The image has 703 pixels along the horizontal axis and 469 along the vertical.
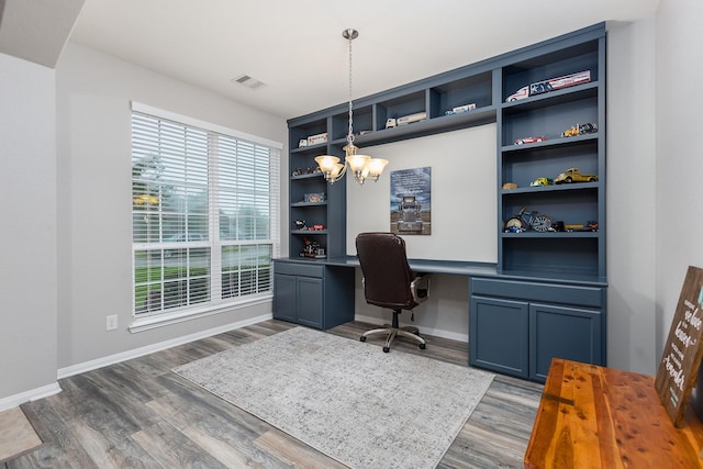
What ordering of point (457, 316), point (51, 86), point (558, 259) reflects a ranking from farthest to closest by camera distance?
point (457, 316), point (558, 259), point (51, 86)

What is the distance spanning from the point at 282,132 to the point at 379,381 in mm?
3463

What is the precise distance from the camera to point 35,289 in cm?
232

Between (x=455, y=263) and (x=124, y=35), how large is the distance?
11.6ft

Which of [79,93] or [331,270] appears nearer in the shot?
[79,93]

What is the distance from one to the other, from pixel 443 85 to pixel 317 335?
2.93m

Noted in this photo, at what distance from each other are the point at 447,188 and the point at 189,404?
118 inches

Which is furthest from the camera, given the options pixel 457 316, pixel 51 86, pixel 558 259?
pixel 457 316

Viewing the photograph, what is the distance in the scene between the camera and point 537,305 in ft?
8.22

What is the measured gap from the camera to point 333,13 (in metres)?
2.33

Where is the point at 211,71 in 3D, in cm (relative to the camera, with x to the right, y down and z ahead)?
(-136, -158, 319)

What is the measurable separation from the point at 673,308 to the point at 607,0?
2025 mm

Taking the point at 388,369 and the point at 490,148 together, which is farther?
the point at 490,148

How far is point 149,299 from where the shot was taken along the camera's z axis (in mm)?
3199

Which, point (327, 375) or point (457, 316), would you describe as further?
point (457, 316)

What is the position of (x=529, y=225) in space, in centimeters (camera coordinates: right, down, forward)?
(162, -8, 298)

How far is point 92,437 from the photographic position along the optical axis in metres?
1.85

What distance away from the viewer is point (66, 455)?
1710 mm

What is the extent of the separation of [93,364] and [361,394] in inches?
90.7

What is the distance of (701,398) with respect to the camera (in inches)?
43.1

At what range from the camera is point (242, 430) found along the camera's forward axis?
76.0 inches

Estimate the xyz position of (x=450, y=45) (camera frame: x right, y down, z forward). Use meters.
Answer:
(0.83, -1.57, 2.74)

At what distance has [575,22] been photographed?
245 cm
